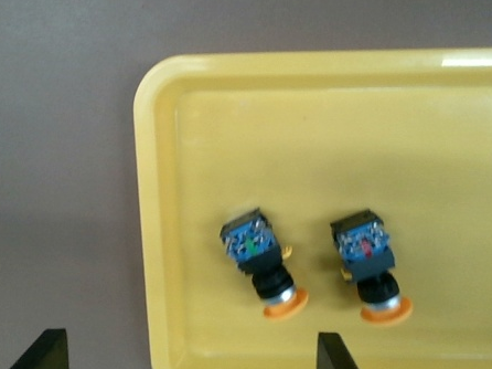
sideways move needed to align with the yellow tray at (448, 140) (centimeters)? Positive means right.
+17.6
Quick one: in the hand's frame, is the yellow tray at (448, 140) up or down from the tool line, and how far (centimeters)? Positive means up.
+7.5
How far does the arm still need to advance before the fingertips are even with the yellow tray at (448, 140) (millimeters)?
155
